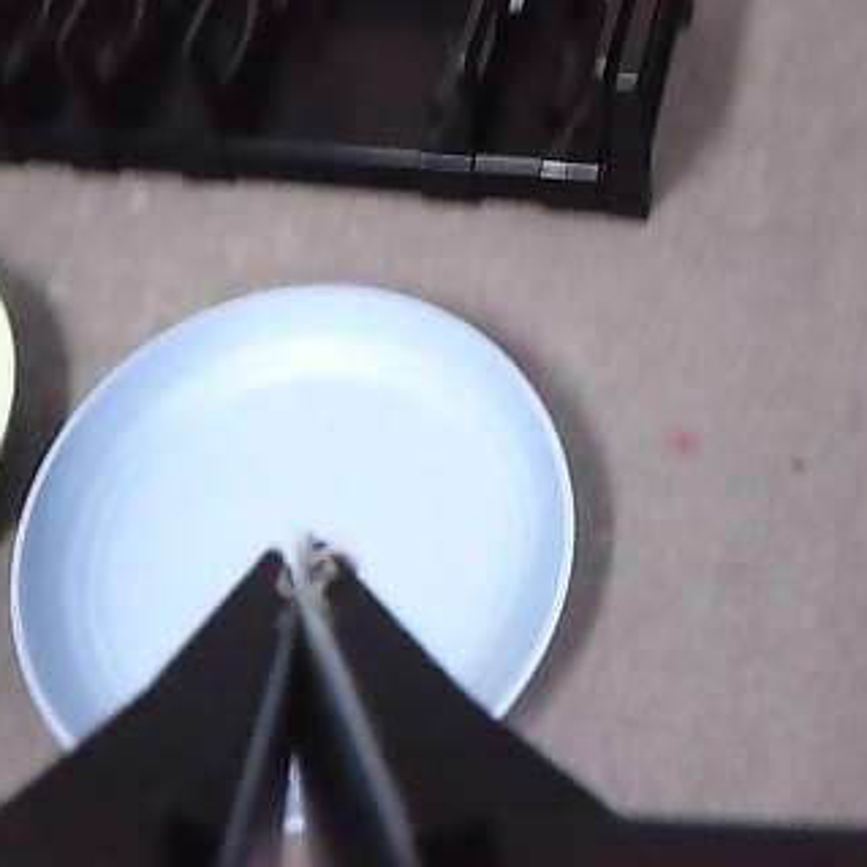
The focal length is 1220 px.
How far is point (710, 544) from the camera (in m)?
0.405
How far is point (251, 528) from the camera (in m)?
0.455
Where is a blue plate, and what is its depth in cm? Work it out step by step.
Position in the image: (354, 419)
Endpoints: (19, 526), (570, 488)
Size in pixels = √((570 - 19)² + (526 - 488)²) = 552 px
True size ≈ 20.0 cm
Distance from the camera = focal length × true size / size in pixels = 1220 × 20.0 / 552 = 44.2 cm
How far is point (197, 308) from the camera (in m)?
0.517
